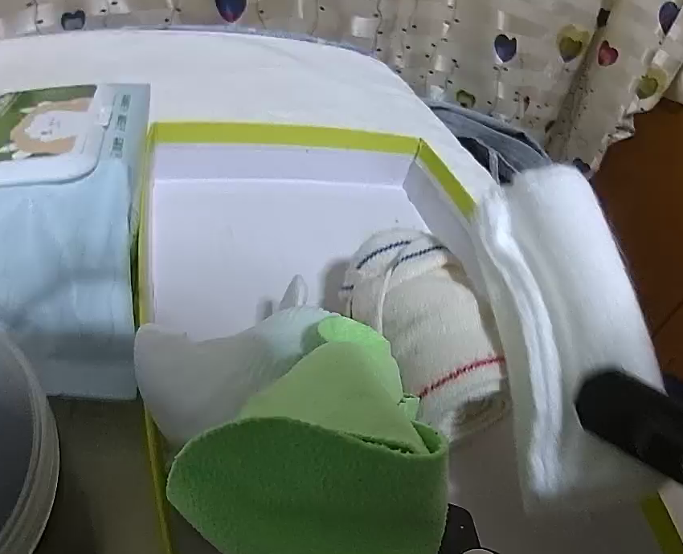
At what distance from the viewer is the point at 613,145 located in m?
0.89

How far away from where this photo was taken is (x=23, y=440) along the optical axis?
83 millimetres

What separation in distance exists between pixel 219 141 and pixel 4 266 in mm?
142

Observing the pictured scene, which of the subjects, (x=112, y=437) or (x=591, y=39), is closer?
(x=112, y=437)

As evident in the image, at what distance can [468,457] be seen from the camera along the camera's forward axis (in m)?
0.17

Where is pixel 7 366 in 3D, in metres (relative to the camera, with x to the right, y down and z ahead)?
(-0.075, 0.017, 0.091)

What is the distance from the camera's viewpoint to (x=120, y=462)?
0.450ft

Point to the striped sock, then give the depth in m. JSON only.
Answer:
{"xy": [424, 315], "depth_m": 0.150}

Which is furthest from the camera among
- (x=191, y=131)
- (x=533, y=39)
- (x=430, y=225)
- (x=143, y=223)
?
(x=533, y=39)

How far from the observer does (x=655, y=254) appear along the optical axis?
2.707 feet

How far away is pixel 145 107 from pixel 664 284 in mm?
935

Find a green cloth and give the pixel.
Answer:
[320,482]

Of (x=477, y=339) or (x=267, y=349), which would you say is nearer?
(x=267, y=349)

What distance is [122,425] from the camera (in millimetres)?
146

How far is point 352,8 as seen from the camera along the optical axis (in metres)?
0.64

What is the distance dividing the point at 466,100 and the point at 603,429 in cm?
82.1

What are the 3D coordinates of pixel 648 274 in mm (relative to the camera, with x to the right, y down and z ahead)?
(600, -19, 841)

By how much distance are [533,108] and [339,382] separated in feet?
3.02

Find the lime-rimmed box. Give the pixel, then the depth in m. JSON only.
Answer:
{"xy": [280, 141], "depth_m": 0.251}

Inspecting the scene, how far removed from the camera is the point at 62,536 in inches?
4.49
